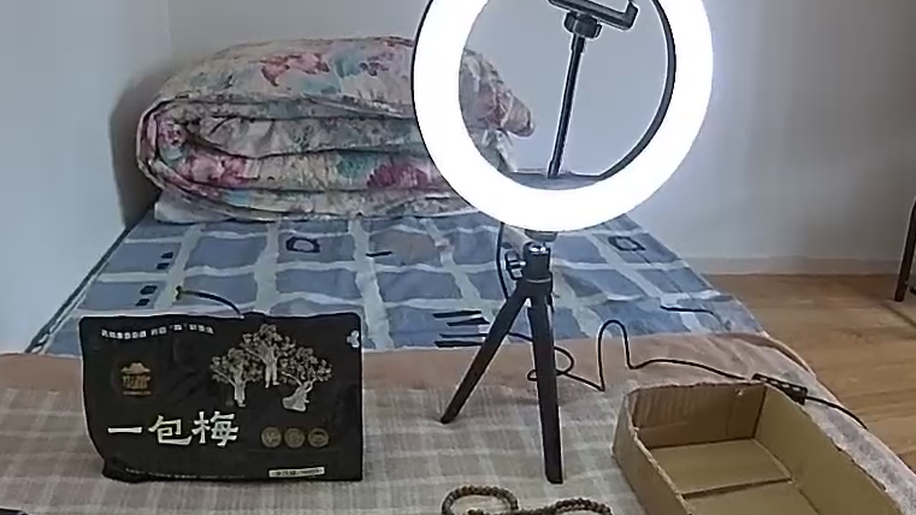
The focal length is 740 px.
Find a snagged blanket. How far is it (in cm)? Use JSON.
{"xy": [269, 129], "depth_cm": 135.5}
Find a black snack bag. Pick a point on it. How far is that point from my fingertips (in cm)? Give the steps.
Where the fingertips would meet: at (346, 502), depth ≈ 13.1 cm
Black snack bag: at (255, 395), depth ≈ 61.1 cm
Ahead = object depth − fingertip depth = 61.1 − 13.1 = 48.0 cm
Right of the fingertips ≈ -7.6 cm
Down from the fingertips ≈ 3.7 cm
Distance = √(ahead² + right² + down²) = √(48.0² + (-7.6)² + 3.7²) = 48.7 cm
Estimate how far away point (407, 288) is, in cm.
109.1
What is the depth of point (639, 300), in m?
1.03
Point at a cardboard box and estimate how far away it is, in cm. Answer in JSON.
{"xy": [737, 455], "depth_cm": 62.0}
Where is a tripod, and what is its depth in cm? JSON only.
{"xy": [583, 15], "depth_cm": 50.8}
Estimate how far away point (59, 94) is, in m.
1.02
